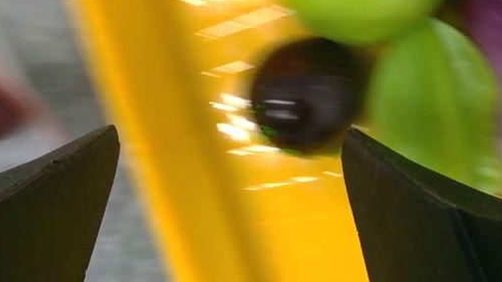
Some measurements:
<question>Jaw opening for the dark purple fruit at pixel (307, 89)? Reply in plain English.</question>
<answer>6 centimeters or so.</answer>
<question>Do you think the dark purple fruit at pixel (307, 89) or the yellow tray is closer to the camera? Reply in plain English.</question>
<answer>That's the dark purple fruit.</answer>
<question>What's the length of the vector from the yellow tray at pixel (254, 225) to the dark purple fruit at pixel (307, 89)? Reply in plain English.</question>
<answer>About 13 centimeters, straight-line.</answer>
